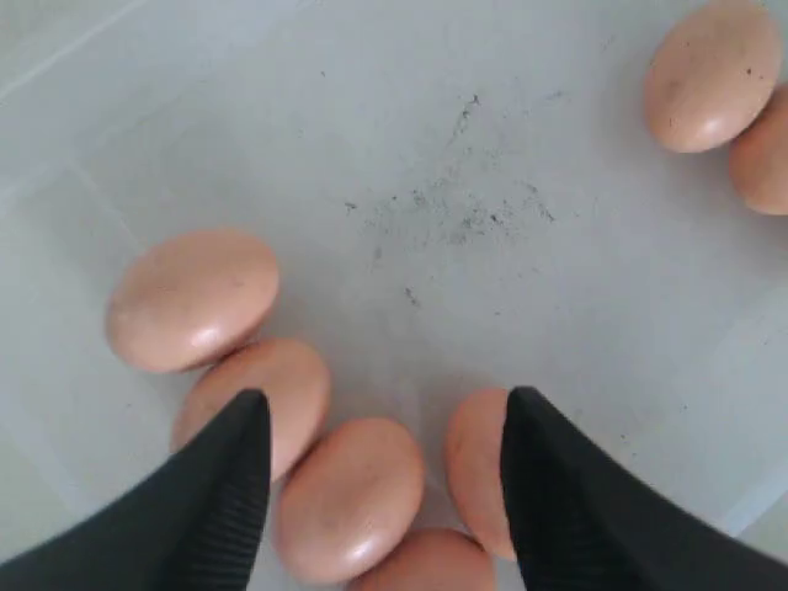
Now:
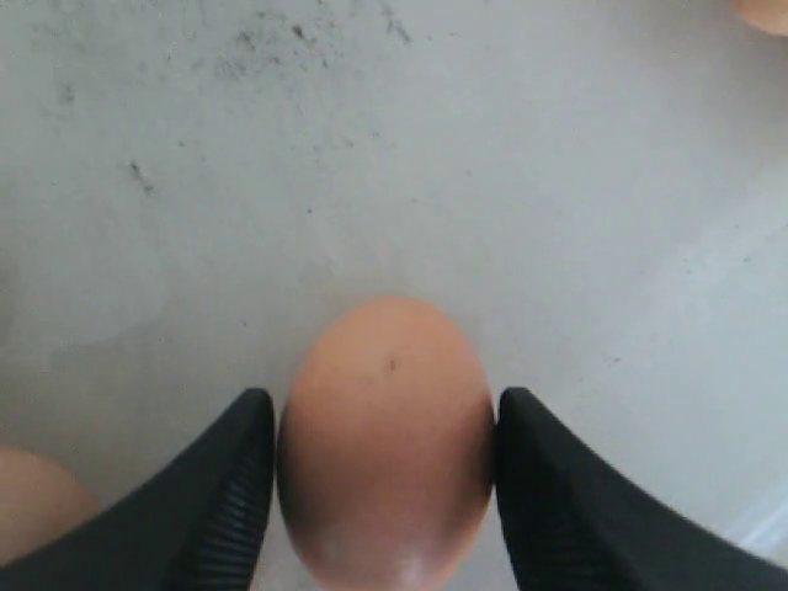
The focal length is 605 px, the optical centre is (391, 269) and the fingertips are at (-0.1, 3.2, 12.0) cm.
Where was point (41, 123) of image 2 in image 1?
[365, 269]
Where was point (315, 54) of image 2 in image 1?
[502, 229]
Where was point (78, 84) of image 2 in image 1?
[383, 249]
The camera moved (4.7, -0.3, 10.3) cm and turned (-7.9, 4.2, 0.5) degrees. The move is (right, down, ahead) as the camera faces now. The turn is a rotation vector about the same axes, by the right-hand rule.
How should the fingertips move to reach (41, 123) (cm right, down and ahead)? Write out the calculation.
Match in image 1: (365, 269)
Lens distortion: small
Corrected for the turn = (365, 269) rotated by (7.9, -4.2, -0.5) degrees = (319, 185)
Parallax in x = 319 - 41 = 278 px
Pixels from centre = 319 - 391 = -72 px
Depth = (focal length * move right - pixels from centre * move ahead) / parallax = (605 * 4.7 - (-72) * 10.3) / 278 = (2843.5 - (-741.6)) / 278 = 3585.1 / 278 = 12.9 cm
Right of the camera = (x - centre x) * depth / focal length = (41 - 391) * 12.9 / 605 = -7.5 cm
Down from the camera = (y - centre y) * depth / focal length = (123 - 269) * 12.9 / 605 = -3.1 cm
Offset = (right, down, depth) - fingertips = (-7.5, -3.1, 12.9) - (-0.1, 3.2, 12.0) = (-7.4, -6.3, 0.9) cm
If I closed now, would that point be between the fingertips? no
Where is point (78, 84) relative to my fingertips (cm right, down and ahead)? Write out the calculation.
Match in image 1: (383, 249)
Lens distortion: small
Corrected for the turn = (383, 249) rotated by (7.9, -4.2, -0.5) degrees = (337, 165)
Parallax in x = 337 - 78 = 259 px
Pixels from centre = 337 - 391 = -54 px
Depth = (focal length * move right - pixels from centre * move ahead) / parallax = (605 * 4.7 - (-54) * 10.3) / 259 = (2843.5 - (-556.2)) / 259 = 3399.7 / 259 = 13.1 cm
Right of the camera = (x - centre x) * depth / focal length = (78 - 391) * 13.1 / 605 = -6.8 cm
Down from the camera = (y - centre y) * depth / focal length = (84 - 269) * 13.1 / 605 = -4.0 cm
Offset = (right, down, depth) - fingertips = (-6.8, -4.0, 13.1) - (-0.1, 3.2, 12.0) = (-6.7, -7.2, 1.1) cm
If I closed now, would that point be between the fingertips? no
